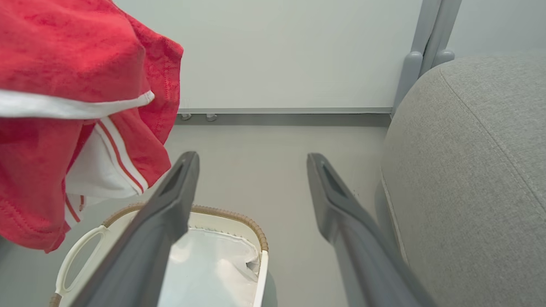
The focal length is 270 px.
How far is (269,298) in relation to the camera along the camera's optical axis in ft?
1.646

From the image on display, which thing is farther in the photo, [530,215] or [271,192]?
[271,192]

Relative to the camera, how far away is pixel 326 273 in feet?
1.741

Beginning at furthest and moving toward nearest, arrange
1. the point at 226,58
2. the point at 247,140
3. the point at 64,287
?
the point at 247,140, the point at 226,58, the point at 64,287

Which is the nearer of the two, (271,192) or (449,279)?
(449,279)

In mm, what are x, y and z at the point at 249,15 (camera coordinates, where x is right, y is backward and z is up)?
(-57, -639, 334)

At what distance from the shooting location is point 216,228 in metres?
0.481

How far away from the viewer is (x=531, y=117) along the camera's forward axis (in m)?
0.295

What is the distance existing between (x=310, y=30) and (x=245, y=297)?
1.922 ft

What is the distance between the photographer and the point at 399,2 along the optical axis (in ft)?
1.984

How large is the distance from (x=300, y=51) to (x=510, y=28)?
0.461m

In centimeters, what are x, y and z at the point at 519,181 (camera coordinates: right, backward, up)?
(22.0, -26.3, -2.5)

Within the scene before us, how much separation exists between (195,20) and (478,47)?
679 mm

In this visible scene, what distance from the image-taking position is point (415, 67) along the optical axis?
0.685m

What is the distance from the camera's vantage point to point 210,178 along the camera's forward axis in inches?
28.54

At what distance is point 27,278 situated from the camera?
0.536 metres

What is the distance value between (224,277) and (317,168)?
44.4 centimetres
